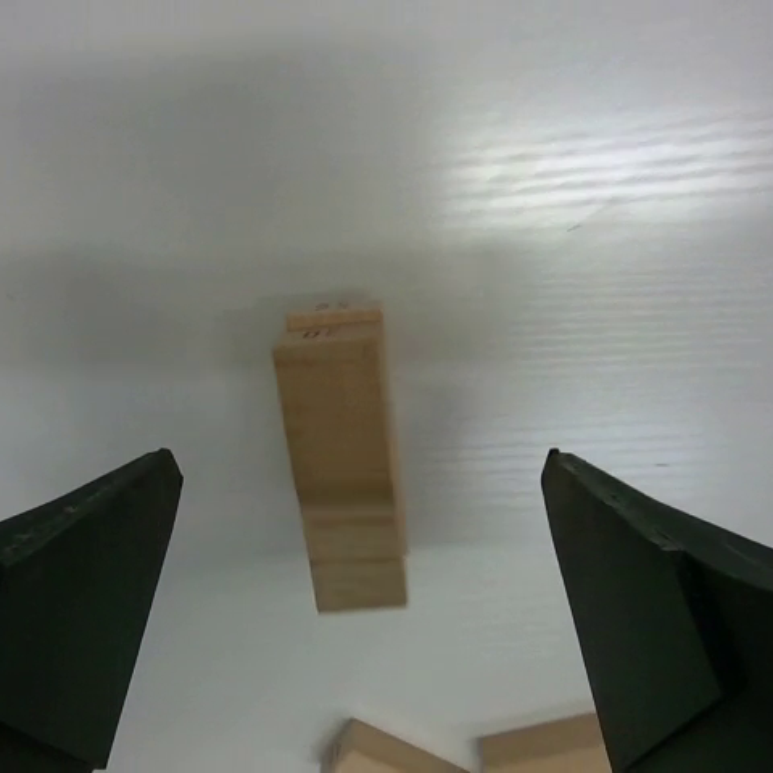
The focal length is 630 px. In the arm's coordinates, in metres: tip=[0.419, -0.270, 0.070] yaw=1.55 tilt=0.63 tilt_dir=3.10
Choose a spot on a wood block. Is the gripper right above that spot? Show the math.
Wood block: at (345, 586)
Going straight down, the gripper lands at: (357, 465)
Gap right in the picture ≈ -0.003 m
Gap up in the picture ≈ -0.033 m
Picture right, in the arm's axes = (cos(yaw), sin(yaw)) = (cos(1.55), sin(1.55)) = (0.021, 1.000)
Picture up, in the arm's axes = (-sin(yaw), cos(yaw)) = (-1.000, 0.021)
Move = gap right × picture right + gap up × picture up = -0.003 × (0.021, 1.000) + (-0.033) × (-1.000, 0.021) = (0.033, -0.004) m
New position = tip + move = (0.419, -0.270) + (0.033, -0.004) = (0.452, -0.274) m
Distance to move = √(0.033² + (-0.004)²) = 0.033 m
Lined up (within 0.02 m)? 0.033 ≥ 0.02, so no
